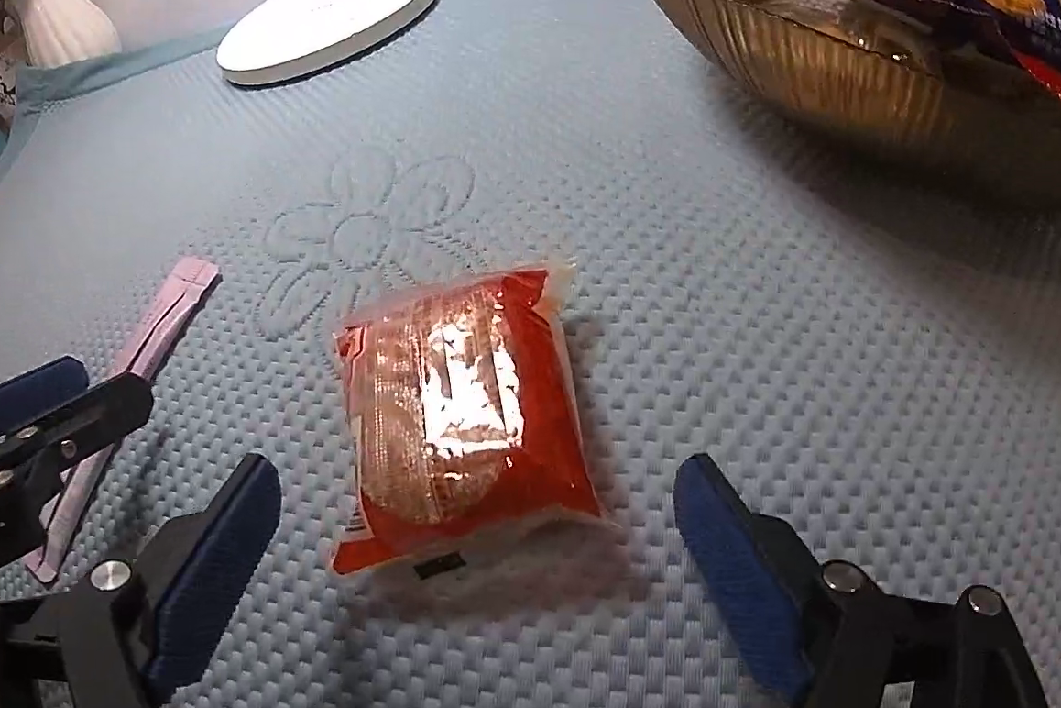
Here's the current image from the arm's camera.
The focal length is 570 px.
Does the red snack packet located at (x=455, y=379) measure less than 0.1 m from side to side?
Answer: Yep.
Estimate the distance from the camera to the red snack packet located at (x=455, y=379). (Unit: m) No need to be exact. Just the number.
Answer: 0.12
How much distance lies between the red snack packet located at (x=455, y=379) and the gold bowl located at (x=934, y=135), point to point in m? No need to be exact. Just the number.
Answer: 0.14
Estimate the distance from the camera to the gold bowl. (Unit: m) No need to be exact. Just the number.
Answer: 0.10
